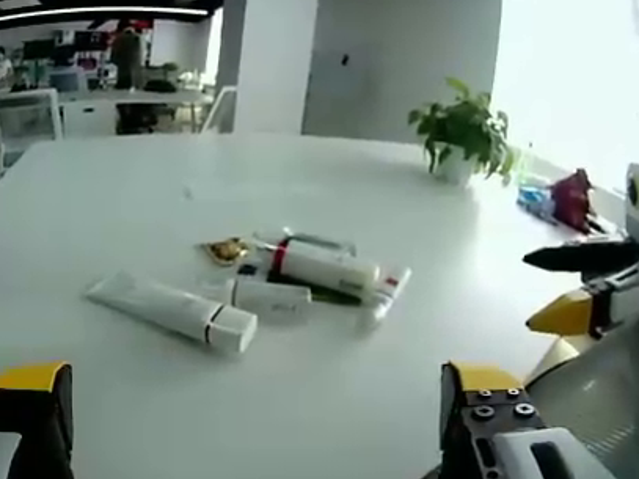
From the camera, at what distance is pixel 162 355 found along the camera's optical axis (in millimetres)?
270

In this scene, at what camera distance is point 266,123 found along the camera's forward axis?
2.989 meters

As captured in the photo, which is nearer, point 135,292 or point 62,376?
point 62,376

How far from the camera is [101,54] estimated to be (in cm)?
371.2

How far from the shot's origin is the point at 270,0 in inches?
94.68

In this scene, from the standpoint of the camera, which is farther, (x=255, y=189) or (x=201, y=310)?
(x=255, y=189)

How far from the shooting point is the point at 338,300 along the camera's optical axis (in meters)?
0.404

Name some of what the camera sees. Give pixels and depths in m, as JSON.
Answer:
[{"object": "worktop", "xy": [138, 454], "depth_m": 0.179}]

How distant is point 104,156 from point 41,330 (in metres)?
0.681

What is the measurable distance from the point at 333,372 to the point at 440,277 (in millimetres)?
276

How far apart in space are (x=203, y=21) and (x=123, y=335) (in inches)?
259.24

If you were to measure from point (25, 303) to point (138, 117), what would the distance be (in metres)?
3.549

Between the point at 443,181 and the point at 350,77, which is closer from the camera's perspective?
the point at 443,181

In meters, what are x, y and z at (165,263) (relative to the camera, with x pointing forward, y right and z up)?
(0.396, -0.197, -0.033)

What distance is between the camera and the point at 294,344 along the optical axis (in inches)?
12.81

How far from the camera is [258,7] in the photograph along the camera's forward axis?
2376 millimetres

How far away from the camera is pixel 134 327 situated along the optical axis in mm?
288

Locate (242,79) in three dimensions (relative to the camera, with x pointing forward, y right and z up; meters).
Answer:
(2.649, -0.642, 1.423)
